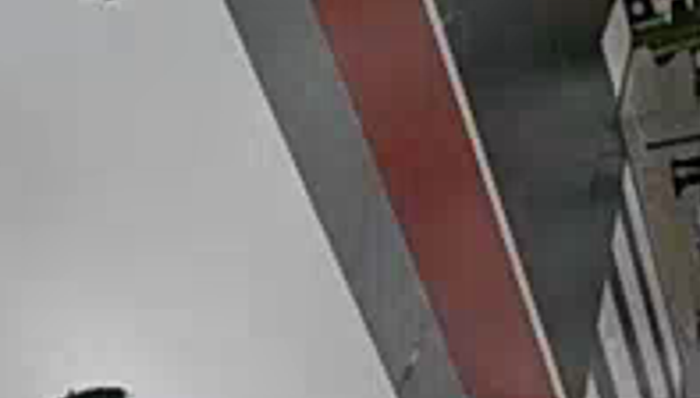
I need to know if the point at <577, 378> is closer than 3 m to the camera. (Y/N)
N.
Of the point at <403, 271> and the point at <140, 136>, which has the smaller depth?
The point at <140, 136> is closer to the camera.
Compare the depth of the point at <495, 328> and the point at <197, 87>; which is closer to the camera?
The point at <197, 87> is closer.
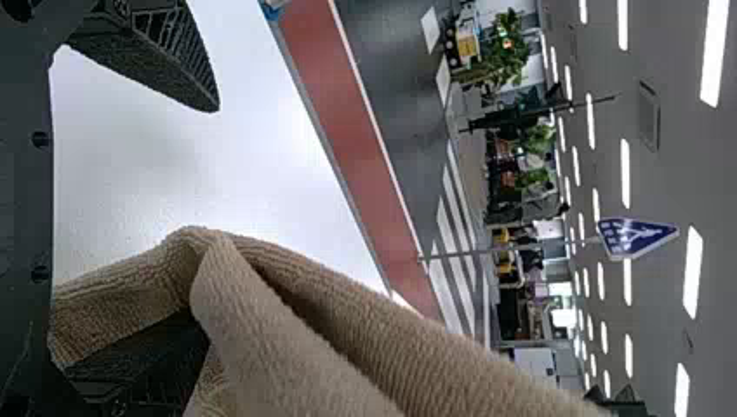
I need to know if the point at <414, 101> is closer than 2.1 m to the camera. (Y/N)
N.
Of the point at <141, 47> and the point at <677, 26>, which has the smaller depth?
The point at <141, 47> is closer to the camera.
Compare the depth of the point at <178, 400> and the point at <562, 370>; which is closer to the camera?
The point at <178, 400> is closer.
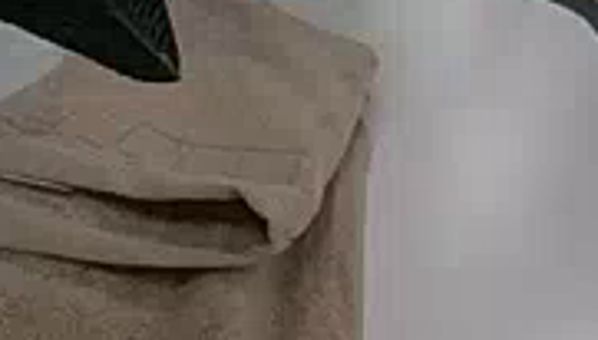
I need to know if the point at <239, 146> is closer than 0.2 m to the camera. (Y/N)
N.
Of the point at <113, 77> and the point at <67, 226>, which has the smaller depth?
The point at <67, 226> is closer to the camera.
Compare the depth of the point at <262, 282> and the point at <28, 103>; which is closer to the camera?
The point at <262, 282> is closer.
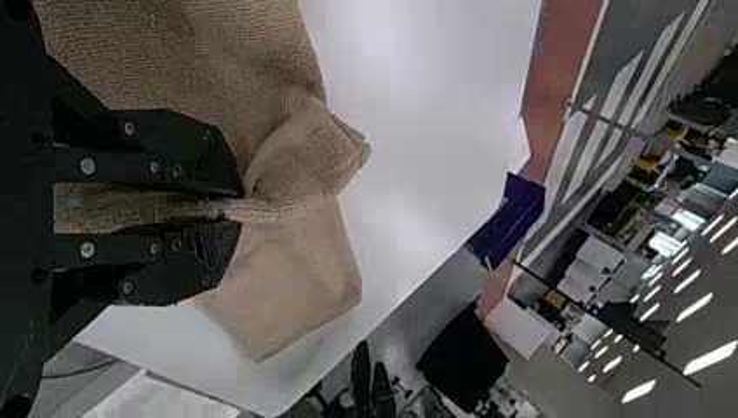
I need to know if the point at <444, 380> is closer than 6 m to the camera. (Y/N)
Y.
Of the point at <326, 232> and the point at <559, 321>, which has the smaller depth?
The point at <326, 232> is closer to the camera.
